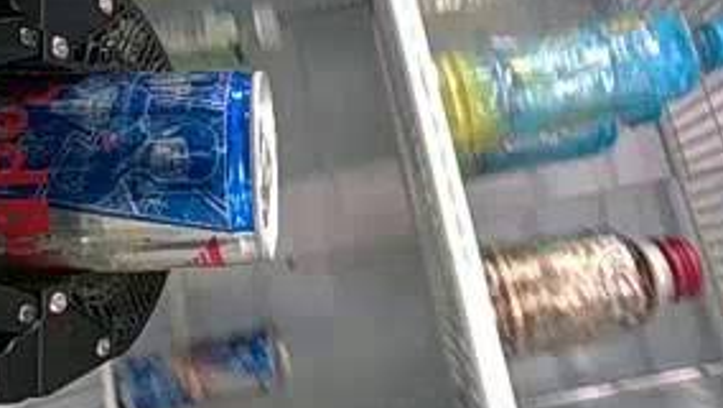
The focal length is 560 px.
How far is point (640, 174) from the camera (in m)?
0.580
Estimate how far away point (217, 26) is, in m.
0.495
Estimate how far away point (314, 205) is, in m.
0.615
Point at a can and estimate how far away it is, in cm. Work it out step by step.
Pixel: (103, 172)
Opposite edges: (82, 78), (84, 269)
Span in pixels = √((84 − 82)² + (269 − 78)²) = 191 px
Physical span ≈ 4.9 cm
Depth = focal length × physical span ÷ span in pixels = 560 × 4.9 ÷ 191 = 14.4 cm
